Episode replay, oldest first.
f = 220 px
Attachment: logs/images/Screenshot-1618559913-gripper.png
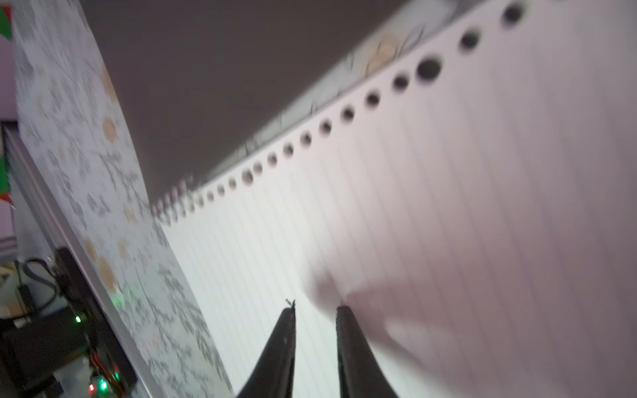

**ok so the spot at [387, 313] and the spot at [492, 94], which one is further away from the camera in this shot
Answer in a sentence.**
When the spot at [387, 313] and the spot at [492, 94] are compared by camera distance, the farther is the spot at [387, 313].

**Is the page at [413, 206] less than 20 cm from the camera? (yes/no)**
yes

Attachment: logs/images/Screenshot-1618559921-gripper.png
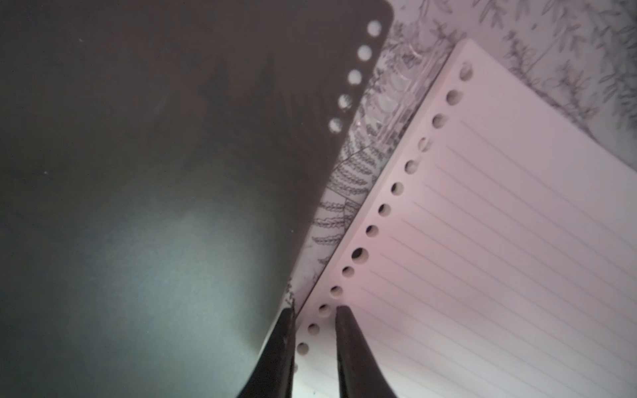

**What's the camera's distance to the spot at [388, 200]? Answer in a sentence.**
From the viewpoint of this photo, the spot at [388, 200] is 9.0 cm away.

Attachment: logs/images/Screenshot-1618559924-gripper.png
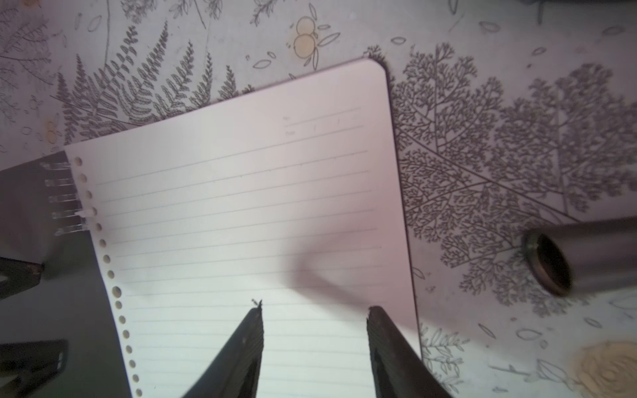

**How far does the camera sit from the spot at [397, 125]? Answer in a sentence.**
The z-distance from the camera to the spot at [397, 125] is 9.6 cm.

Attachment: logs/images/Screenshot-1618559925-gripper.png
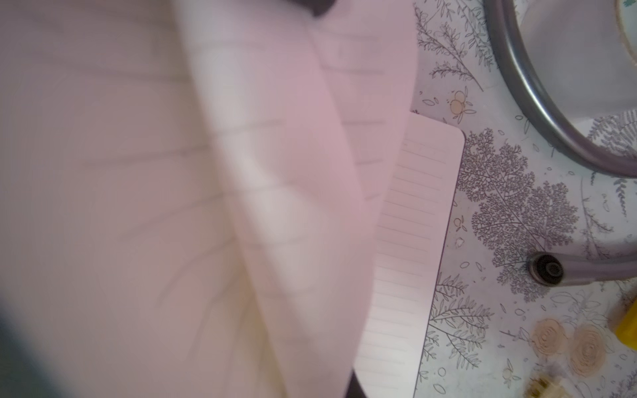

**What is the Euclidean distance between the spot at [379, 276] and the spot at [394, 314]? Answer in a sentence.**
Measured point to point, the spot at [379, 276] and the spot at [394, 314] are 2.9 cm apart.

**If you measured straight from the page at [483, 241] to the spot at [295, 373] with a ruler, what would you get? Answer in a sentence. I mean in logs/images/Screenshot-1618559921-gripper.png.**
The direct distance between the page at [483, 241] and the spot at [295, 373] works out to 9.9 cm.

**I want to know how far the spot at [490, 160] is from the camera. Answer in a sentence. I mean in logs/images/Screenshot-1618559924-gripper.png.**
The camera depth at the spot at [490, 160] is 9.2 cm.

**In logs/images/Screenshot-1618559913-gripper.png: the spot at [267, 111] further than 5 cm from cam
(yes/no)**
yes

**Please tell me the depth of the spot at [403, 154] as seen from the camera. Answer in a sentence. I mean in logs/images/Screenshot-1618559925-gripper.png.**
The range from the camera to the spot at [403, 154] is 16.4 cm.

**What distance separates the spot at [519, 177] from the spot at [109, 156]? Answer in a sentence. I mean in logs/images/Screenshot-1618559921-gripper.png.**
Between the spot at [519, 177] and the spot at [109, 156], the distance is 16.0 cm.

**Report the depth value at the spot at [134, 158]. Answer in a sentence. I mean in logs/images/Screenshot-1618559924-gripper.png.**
The spot at [134, 158] sits 12.0 cm from the camera.

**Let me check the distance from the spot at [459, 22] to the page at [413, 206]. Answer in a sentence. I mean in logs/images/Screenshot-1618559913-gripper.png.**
The distance from the spot at [459, 22] to the page at [413, 206] is 5.1 cm.

